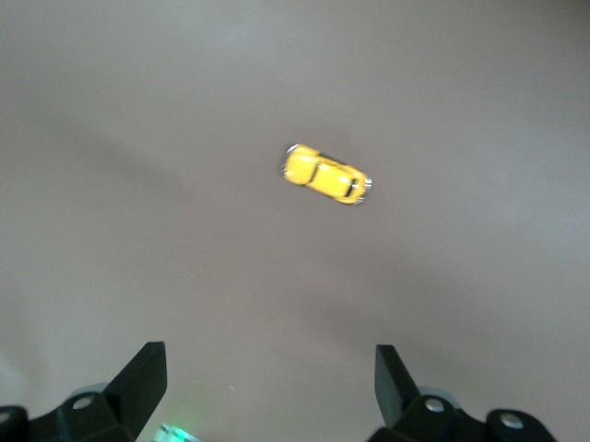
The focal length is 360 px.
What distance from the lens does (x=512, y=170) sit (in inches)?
17.63

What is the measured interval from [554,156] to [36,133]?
687 millimetres

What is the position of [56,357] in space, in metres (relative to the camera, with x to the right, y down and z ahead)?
(-0.395, 0.222, 0.579)

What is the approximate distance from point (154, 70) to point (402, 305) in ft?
1.509

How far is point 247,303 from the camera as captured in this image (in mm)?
524

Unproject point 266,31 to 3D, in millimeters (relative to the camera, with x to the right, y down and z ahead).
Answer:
(-37, -235, 436)

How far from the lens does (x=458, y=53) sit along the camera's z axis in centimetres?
42.3

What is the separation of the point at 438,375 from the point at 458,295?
129 mm

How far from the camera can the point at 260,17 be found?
0.433 meters

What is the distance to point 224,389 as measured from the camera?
563mm

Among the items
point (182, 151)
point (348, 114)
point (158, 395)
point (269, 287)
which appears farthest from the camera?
point (269, 287)

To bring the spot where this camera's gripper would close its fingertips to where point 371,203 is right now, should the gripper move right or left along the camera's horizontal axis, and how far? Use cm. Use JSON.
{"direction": "right", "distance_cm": 11.0}

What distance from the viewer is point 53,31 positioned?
18.07 inches

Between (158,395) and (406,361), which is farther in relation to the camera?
(406,361)

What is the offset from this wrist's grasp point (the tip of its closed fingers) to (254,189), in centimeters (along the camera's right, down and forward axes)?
(-4.7, -10.5, 32.1)

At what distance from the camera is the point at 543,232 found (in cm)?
46.2

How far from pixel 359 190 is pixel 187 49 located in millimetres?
281

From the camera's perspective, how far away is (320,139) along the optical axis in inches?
18.18

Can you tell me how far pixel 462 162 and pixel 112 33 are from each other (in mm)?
476

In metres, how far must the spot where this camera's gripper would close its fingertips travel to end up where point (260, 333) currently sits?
0.388

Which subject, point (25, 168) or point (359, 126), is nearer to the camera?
point (359, 126)

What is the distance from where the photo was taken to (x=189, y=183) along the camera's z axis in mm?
490

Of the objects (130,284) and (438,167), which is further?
(130,284)

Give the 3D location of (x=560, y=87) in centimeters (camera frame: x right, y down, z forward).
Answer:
(31.4, -16.0, 42.1)

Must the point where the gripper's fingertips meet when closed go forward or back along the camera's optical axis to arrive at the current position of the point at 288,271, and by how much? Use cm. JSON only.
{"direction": "forward", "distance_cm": 34.3}

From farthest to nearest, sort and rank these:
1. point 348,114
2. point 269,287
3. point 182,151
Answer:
point 269,287, point 182,151, point 348,114

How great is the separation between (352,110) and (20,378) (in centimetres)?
68.7
